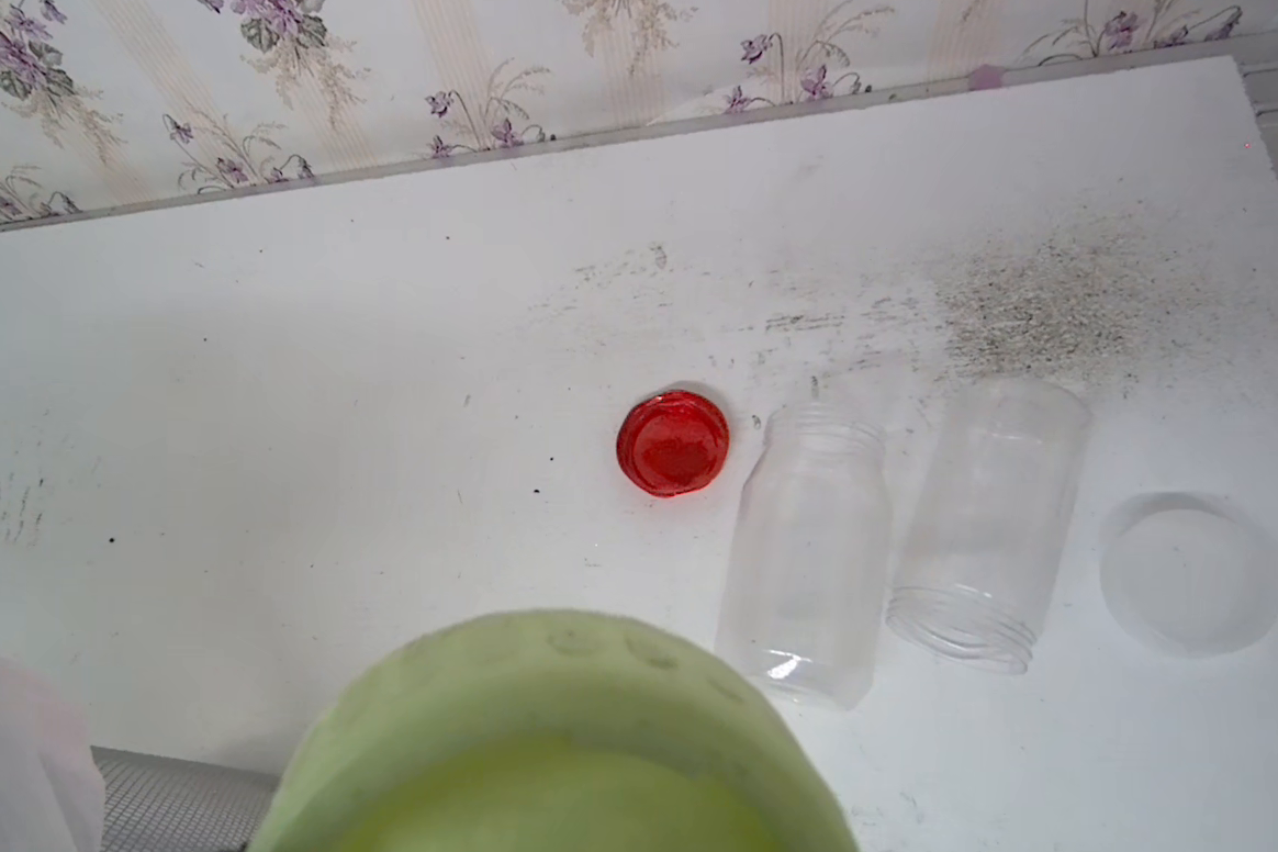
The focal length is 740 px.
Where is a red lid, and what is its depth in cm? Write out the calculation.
Position in the image: (676, 447)
Opposite edges: (616, 443), (729, 443)
Size in the image = 729 - 616 = 113 px
True size ≈ 6.6 cm
Distance from the camera = focal length · true size / size in the image = 740 · 6.6 / 113 = 43.2 cm
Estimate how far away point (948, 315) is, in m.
0.434
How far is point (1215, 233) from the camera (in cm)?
41.6
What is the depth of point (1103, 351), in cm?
40.7
